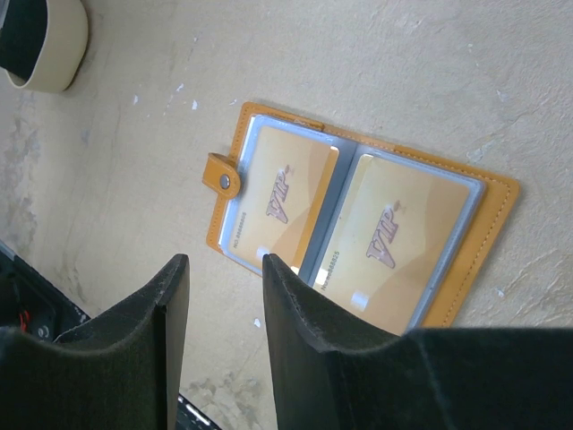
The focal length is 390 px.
| the gold credit card at (405, 202) left/right of gripper | Right |
| the gold credit card at (405, 202) forward offset from the jaw tips along the approach axis | 45 millimeters |
